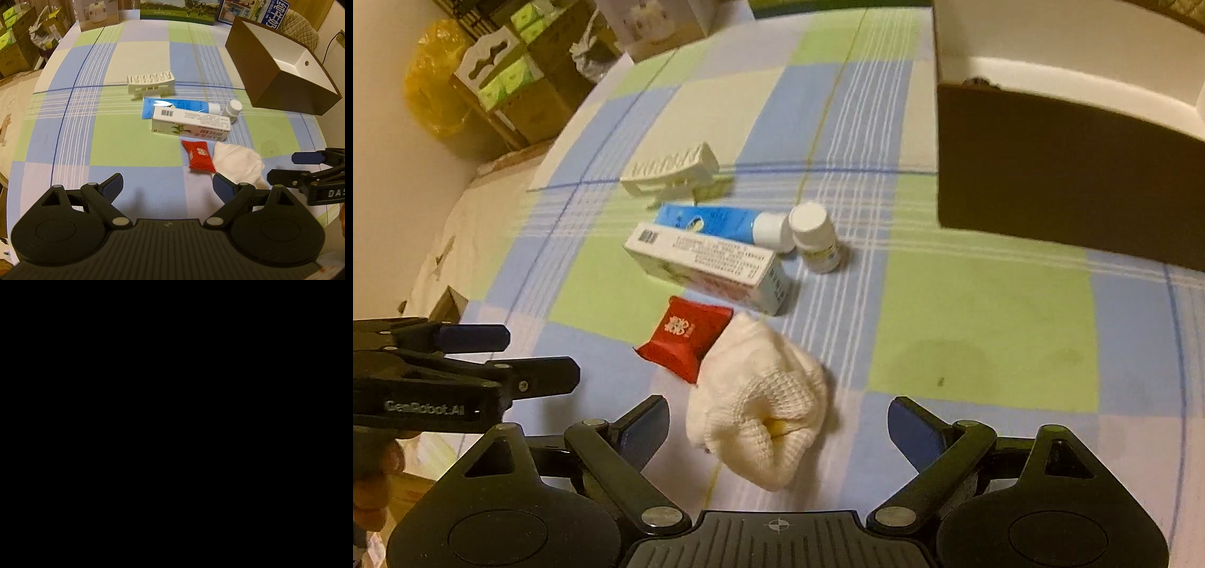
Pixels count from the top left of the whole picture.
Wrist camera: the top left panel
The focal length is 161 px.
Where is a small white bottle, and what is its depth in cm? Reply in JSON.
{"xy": [232, 109], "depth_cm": 26.1}
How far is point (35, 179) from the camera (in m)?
0.203
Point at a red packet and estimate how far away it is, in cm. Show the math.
Position in the image: (198, 158)
Opposite edges: (188, 159), (209, 153)
Apparent size = sqrt((209 - 188)^2 + (159 - 153)^2) = 22 px
True size: about 3.3 cm
Distance = focal length * true size / apparent size = 161 * 3.3 / 22 = 24.1 cm
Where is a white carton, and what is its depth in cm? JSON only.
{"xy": [190, 126], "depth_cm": 24.6}
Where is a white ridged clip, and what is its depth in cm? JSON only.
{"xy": [151, 82], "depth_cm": 27.0}
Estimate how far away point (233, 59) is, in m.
0.386
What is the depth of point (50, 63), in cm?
32.6
